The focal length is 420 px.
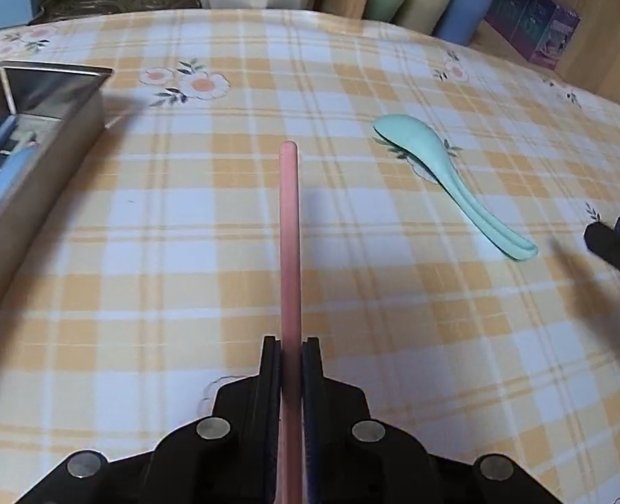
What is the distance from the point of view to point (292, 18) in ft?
1.190

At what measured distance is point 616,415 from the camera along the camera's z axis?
0.631 ft

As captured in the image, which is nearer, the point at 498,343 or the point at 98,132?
the point at 498,343

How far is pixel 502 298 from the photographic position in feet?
0.743

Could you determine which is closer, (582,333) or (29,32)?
(582,333)

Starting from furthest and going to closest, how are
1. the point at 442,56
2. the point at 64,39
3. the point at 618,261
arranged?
the point at 442,56 → the point at 64,39 → the point at 618,261

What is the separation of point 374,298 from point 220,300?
0.076m

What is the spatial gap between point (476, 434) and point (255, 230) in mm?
152

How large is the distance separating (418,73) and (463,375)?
0.293m

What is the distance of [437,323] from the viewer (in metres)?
0.207

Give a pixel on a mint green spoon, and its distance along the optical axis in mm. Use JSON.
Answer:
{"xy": [449, 183], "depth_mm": 265}

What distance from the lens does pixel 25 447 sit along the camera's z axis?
127 mm

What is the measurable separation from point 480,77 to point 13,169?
439mm

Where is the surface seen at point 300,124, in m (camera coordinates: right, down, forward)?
(-0.006, -0.087, 0.278)

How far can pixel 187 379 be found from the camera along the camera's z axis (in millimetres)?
164

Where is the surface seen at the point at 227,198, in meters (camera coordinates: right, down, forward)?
(-0.045, -0.029, 0.226)

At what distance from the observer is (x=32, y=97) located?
0.221m

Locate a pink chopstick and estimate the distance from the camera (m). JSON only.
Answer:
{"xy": [290, 252], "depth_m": 0.147}

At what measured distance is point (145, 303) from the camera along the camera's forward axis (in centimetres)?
18.0
